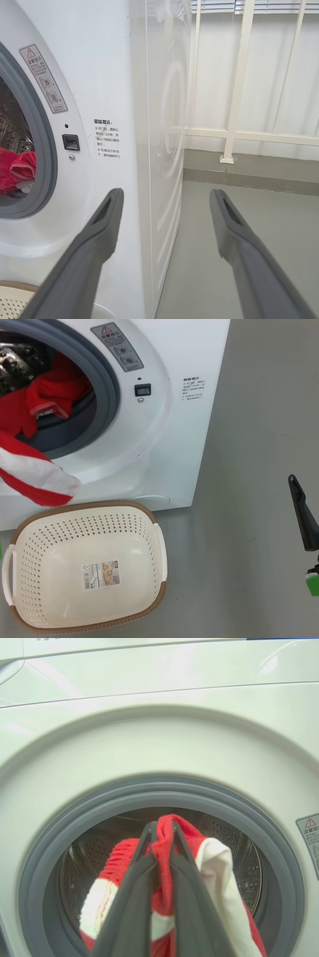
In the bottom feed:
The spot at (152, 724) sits 21 cm from the camera.
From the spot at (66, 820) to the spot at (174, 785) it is 12 cm.
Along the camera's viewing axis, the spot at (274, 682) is 19 cm out.
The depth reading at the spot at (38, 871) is 24 cm.
